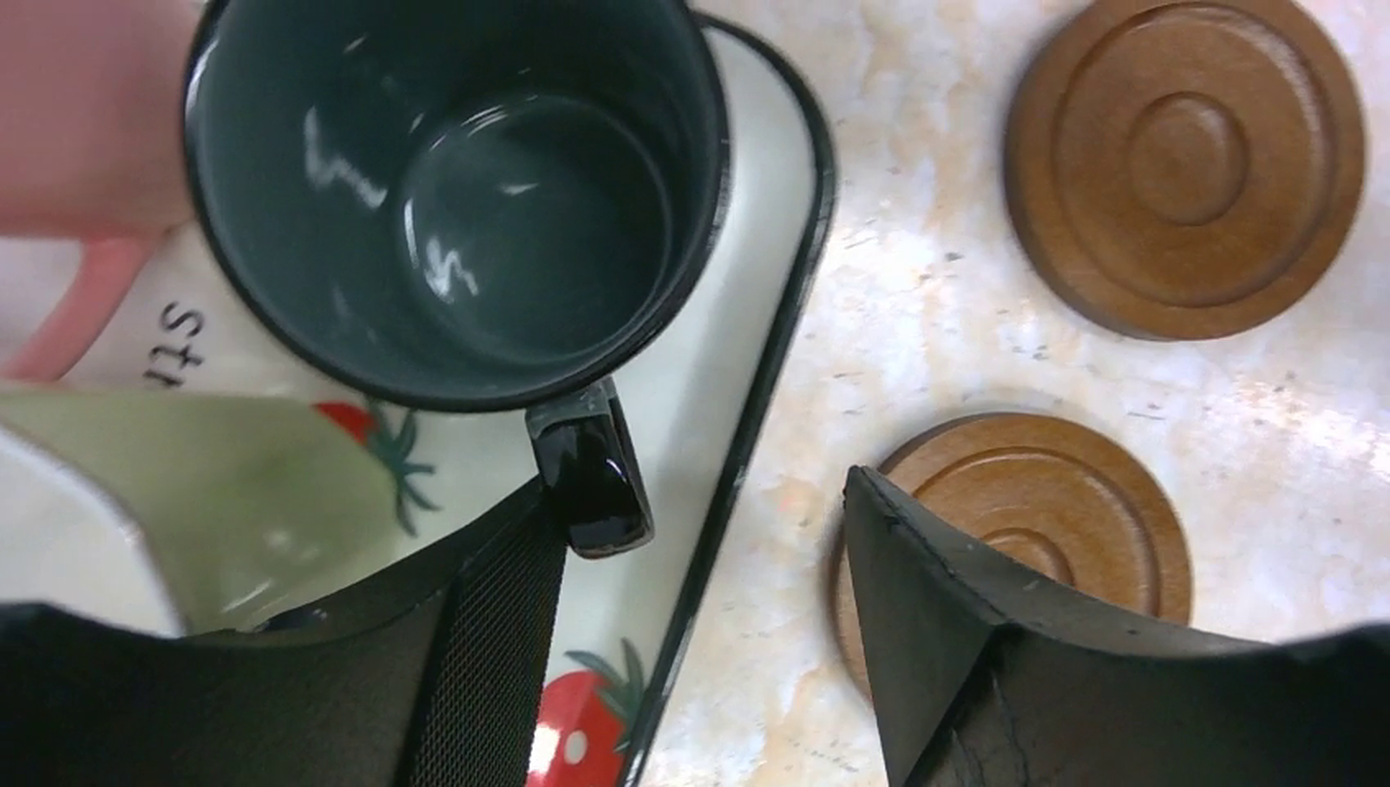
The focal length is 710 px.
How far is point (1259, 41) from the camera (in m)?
0.21
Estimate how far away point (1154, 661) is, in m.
0.05
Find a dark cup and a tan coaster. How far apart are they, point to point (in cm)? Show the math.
Dark cup: at (461, 151), depth ~ 15.3 cm
Tan coaster: at (1020, 476), depth ~ 21.1 cm
Gap across the image ~ 16.6 cm
Depth gap = 21.1 - 15.3 = 5.8 cm
Straight-line distance = sqrt(gap across the image**2 + depth gap**2) = sqrt(16.6**2 + 5.8**2) = 17.6 cm
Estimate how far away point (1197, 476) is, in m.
0.23
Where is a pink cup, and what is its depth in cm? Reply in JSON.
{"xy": [94, 53], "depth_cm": 15.2}
